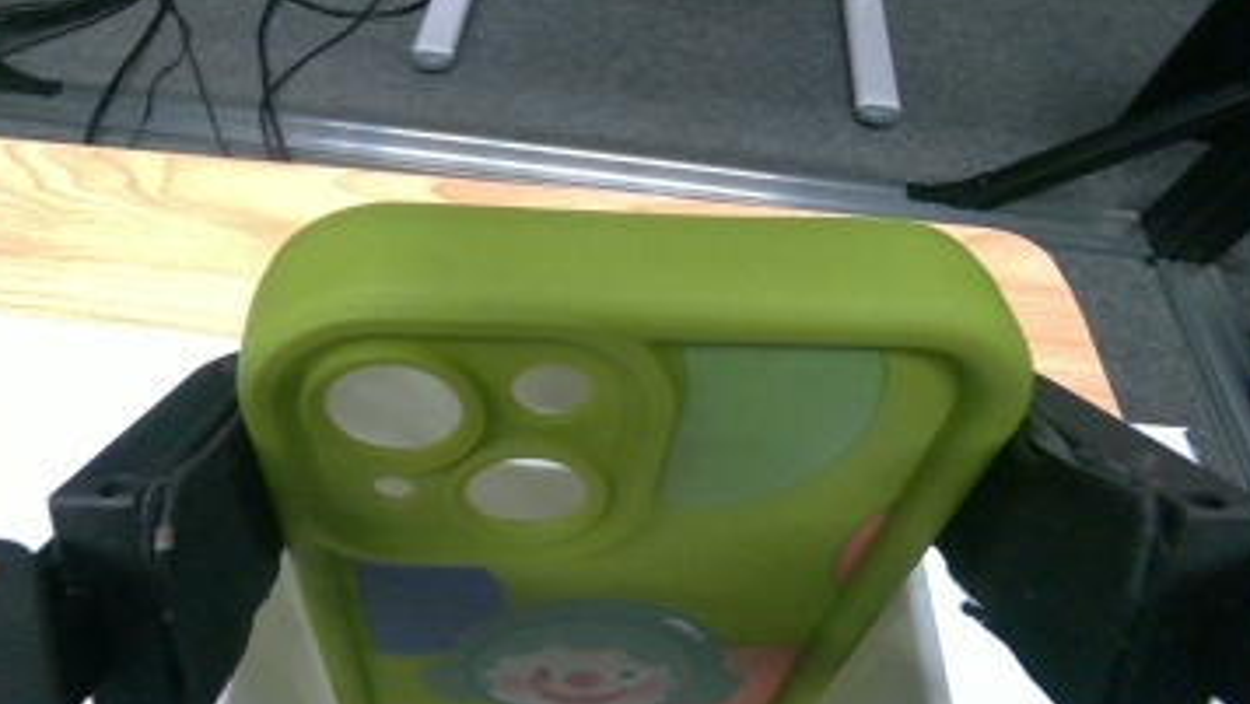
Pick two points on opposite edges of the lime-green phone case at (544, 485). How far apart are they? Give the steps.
True size ~ 7.1 cm
Opposite edges: (271, 485), (968, 485)
Apparent size = 968 - 271 = 697 px
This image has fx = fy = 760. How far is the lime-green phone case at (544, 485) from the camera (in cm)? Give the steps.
Depth = focal length * true size / apparent size = 760 * 7.1 / 697 = 7.7 cm
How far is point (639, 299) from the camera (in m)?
0.065
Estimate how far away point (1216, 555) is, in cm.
6.1
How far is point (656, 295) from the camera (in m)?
0.065
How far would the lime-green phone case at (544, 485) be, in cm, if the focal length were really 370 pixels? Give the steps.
Depth = focal length * true size / apparent size = 370 * 7.1 / 697 = 3.8 cm
